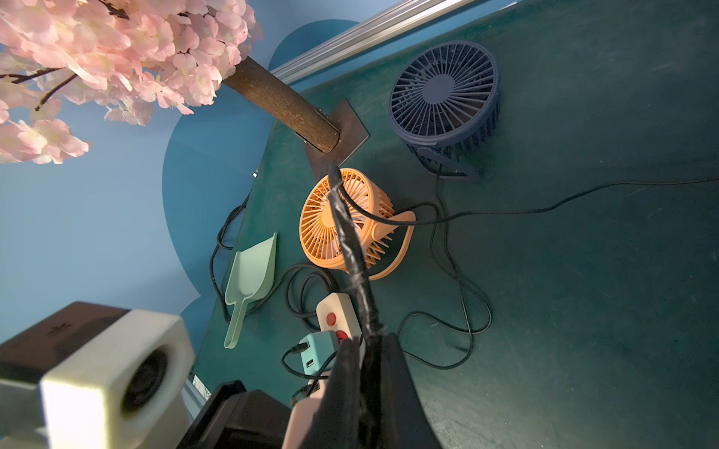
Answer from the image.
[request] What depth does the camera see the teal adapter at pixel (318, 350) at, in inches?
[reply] 12.2in.
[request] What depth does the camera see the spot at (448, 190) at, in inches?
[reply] 14.0in.
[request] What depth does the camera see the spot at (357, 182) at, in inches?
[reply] 13.1in.
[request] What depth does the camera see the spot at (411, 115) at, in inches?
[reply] 12.4in.
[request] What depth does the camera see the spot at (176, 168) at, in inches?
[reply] 24.0in.
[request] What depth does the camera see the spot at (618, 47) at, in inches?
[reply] 11.4in.
